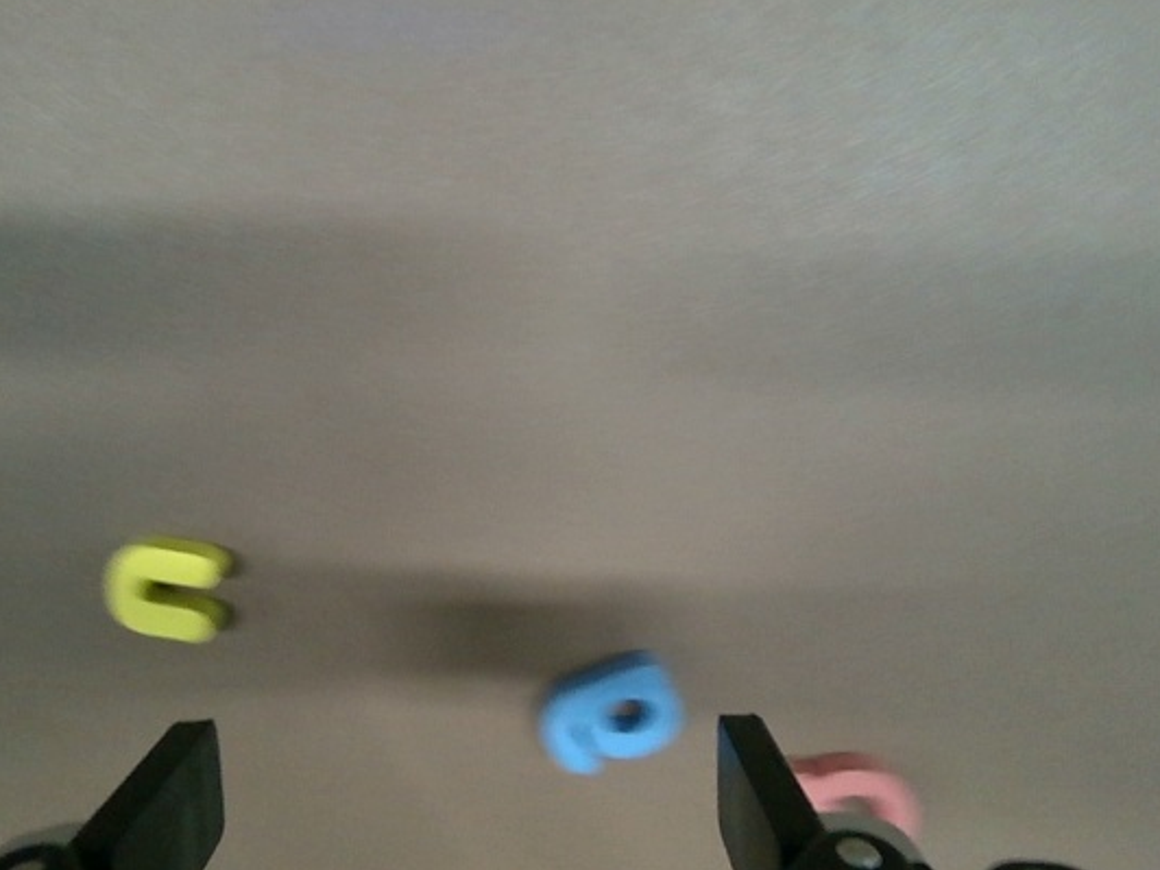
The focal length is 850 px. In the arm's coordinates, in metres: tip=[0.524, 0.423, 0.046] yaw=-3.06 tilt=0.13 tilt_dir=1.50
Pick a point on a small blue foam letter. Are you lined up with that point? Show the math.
Small blue foam letter: pixel (615, 711)
Spot straight below the gripper: (484, 615)
Gap right in the image ≈ 0.033 m
Gap up in the image ≈ -0.027 m
Image right, in the arm's axes = (cos(yaw), sin(yaw)) = (cos(-3.06), sin(-3.06)) = (-0.997, -0.082)
Image up, in the arm's axes = (-sin(yaw), cos(yaw)) = (0.082, -0.997)
Move = gap right * image right + gap up * image up = 0.033 * (-0.997, -0.082) + (-0.027) * (0.082, -0.997) = (-0.035, 0.024) m
New position = tip + move = (0.524, 0.423) + (-0.035, 0.024) = (0.489, 0.447) m
Length of the move = sqrt((-0.035)^2 + 0.024^2) = 0.042 m
Lined up (within 0.02 m)? 0.042 >= 0.02, so no
